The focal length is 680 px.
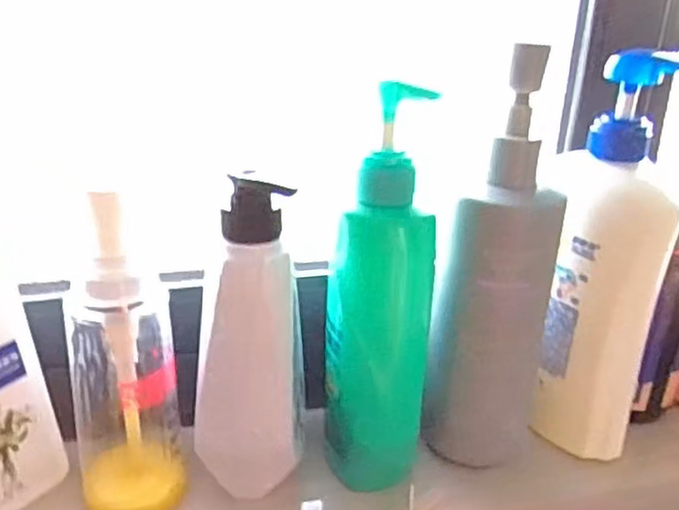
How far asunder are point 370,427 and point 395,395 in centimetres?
2.7

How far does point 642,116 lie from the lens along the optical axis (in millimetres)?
415

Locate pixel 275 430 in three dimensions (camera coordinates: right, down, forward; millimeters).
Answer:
(-37, 102, 396)

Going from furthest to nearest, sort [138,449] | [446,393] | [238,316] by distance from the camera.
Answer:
[446,393]
[138,449]
[238,316]

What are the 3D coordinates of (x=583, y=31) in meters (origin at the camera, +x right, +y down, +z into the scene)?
(0.173, -0.159, 0.483)

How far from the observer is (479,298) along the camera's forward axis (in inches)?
17.16

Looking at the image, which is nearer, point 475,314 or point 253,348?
point 253,348

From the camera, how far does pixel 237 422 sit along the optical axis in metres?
0.390

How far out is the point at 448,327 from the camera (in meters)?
0.446

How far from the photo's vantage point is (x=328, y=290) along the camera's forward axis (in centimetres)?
42.2

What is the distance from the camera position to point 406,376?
0.409 metres

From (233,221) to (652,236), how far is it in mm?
250

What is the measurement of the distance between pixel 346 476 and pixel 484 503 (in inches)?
3.87

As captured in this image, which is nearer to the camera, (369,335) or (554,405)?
(369,335)

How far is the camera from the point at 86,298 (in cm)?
36.8

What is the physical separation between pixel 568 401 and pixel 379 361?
149 millimetres

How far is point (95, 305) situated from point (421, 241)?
0.600 feet

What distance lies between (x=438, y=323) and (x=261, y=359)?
12.8 centimetres

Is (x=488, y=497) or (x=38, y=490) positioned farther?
(x=488, y=497)

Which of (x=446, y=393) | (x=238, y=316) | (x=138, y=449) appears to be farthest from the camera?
(x=446, y=393)

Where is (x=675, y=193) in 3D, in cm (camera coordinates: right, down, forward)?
(66.9, -12.2, 135.3)

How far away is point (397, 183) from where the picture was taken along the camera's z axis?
38.2 centimetres

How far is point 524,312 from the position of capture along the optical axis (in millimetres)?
436
